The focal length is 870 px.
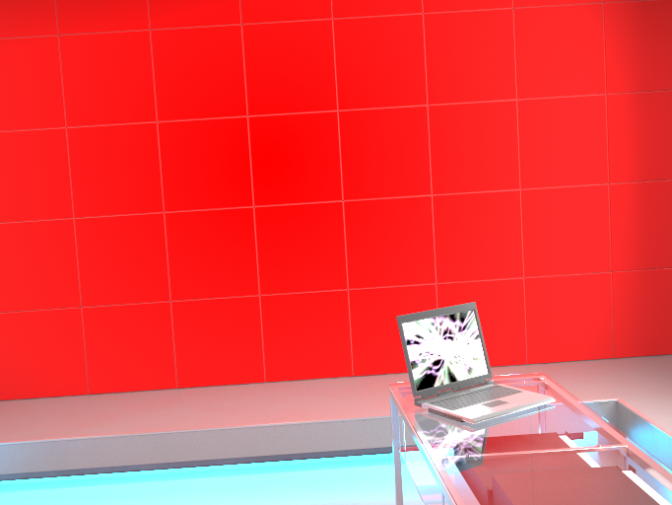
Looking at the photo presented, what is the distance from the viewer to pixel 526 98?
4.90 m

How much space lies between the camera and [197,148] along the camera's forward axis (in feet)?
15.7

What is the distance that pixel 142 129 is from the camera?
475 centimetres

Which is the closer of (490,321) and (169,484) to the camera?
(169,484)

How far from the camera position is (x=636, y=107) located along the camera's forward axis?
4.96m

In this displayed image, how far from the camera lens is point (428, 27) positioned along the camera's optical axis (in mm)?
4822

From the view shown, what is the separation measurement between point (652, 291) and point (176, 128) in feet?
9.32

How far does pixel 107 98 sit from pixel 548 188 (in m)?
2.50

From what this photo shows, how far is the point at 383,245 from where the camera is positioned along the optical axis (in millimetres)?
4927

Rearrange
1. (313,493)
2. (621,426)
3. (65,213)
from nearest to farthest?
(313,493), (621,426), (65,213)

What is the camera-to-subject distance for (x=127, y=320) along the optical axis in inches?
191

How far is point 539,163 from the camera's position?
495 cm

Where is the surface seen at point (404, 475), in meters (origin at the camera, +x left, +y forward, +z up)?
(-0.32, 4.11, -1.04)

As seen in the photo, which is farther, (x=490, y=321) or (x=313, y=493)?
(x=490, y=321)

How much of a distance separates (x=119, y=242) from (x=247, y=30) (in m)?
1.37

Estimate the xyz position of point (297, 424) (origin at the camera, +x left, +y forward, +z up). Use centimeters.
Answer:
(19, 417, -82)

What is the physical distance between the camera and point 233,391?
481 cm

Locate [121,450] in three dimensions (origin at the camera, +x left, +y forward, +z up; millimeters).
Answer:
(1019, 4121, -939)

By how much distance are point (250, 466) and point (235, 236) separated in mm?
1270

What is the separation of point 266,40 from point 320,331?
164 cm

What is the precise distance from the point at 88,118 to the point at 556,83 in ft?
8.52

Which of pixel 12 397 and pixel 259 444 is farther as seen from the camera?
pixel 12 397

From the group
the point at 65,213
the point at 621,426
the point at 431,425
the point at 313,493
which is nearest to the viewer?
the point at 431,425
